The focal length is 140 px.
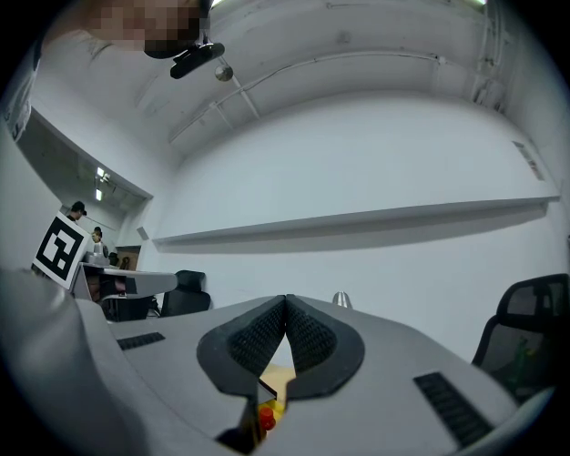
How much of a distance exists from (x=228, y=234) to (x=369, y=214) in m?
1.027

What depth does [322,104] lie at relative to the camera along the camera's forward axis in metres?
1.246

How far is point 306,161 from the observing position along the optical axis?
0.954 meters

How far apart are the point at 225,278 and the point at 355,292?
923 mm

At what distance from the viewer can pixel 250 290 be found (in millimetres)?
890

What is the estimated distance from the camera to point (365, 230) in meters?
0.778

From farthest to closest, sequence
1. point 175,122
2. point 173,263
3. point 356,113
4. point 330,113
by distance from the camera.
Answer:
point 175,122 > point 173,263 > point 330,113 > point 356,113

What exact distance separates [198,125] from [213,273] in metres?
2.206

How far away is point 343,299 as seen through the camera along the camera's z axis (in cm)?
30.1

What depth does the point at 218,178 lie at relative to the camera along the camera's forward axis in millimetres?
1309

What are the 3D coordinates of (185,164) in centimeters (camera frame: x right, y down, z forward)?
(-179.7, -115.1, 203.3)

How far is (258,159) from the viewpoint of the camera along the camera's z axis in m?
1.179

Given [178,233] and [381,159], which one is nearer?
[381,159]

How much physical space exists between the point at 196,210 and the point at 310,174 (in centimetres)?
114.8

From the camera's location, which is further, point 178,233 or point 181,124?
point 181,124

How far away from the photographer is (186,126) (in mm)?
1633

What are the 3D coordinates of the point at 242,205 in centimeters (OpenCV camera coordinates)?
(-32.1, -17.3, 101.1)

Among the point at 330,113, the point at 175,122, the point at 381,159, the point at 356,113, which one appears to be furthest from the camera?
the point at 175,122

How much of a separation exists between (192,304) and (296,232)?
1.010 m

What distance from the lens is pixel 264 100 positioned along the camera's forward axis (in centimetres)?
141.1

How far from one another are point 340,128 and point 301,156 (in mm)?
446

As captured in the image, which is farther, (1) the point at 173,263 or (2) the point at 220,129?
(2) the point at 220,129

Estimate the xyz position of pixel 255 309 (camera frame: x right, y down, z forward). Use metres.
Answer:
(-0.021, 0.058, 0.088)
